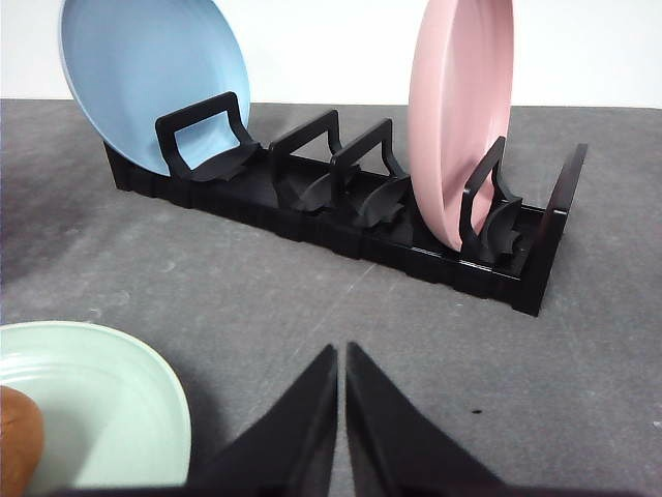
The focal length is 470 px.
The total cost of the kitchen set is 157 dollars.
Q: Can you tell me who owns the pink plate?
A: I can't tell who owns it from the photo.
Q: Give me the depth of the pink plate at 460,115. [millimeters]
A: 371mm from the camera.
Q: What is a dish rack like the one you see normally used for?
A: Holding dishes upright to dry or store.
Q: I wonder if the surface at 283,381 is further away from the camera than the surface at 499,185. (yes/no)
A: no
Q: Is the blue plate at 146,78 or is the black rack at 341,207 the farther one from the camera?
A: Probably the blue plate.
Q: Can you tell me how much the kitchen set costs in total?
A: 157 dollars.
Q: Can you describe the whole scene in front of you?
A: I see a dark grey surface with a black rack on it, holding a blue plate and a pink plate upright. At the lower left is a pale green dish with a rounded orange-brown item on it, partly out of view. My dark gripper fingers show at the bottom of the view.
